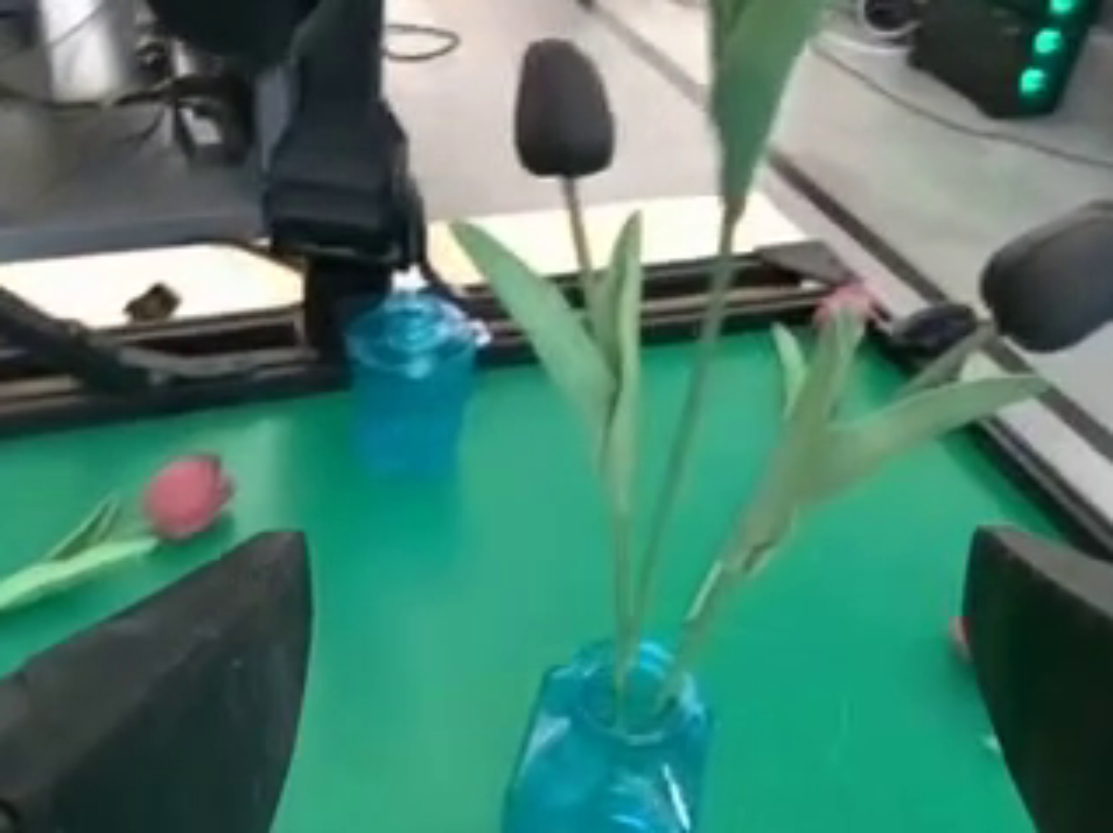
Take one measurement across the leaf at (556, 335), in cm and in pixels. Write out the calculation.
True size: about 6.9 cm
Endpoints: (482, 229), (608, 410)
Size in the image = sqrt((608 - 482)^2 + (410 - 229)^2) = 221 px
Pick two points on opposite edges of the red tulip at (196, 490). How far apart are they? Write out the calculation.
True size: about 4.6 cm
Endpoints: (145, 516), (226, 476)
Size in the image = sqrt((226 - 145)^2 + (516 - 476)^2) = 90 px
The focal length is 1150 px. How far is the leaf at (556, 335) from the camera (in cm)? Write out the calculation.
Depth = focal length * true size / size in the image = 1150 * 6.9 / 221 = 35.9 cm
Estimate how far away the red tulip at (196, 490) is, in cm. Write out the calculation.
Depth = focal length * true size / size in the image = 1150 * 4.6 / 90 = 58.8 cm
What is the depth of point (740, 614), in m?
0.598
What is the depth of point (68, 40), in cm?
272.7
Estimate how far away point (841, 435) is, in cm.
32.6
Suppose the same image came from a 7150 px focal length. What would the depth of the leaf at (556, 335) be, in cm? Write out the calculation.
Depth = focal length * true size / size in the image = 7150 * 6.9 / 221 = 223.2 cm
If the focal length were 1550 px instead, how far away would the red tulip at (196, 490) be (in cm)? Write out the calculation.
Depth = focal length * true size / size in the image = 1550 * 4.6 / 90 = 79.2 cm
